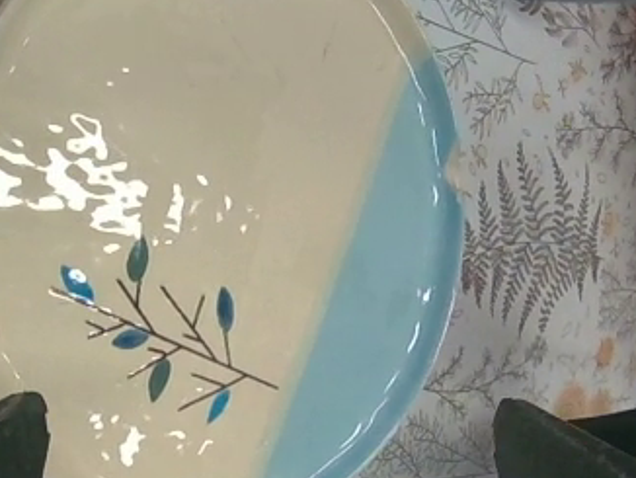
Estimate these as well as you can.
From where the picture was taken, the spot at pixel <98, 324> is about 21.6 centimetres away.
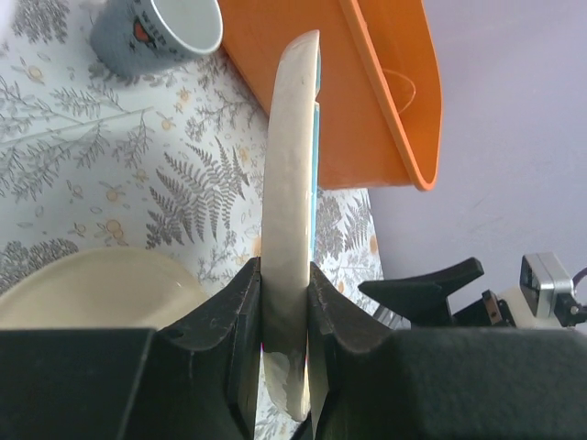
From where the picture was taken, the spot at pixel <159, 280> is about 31.0 centimetres away.
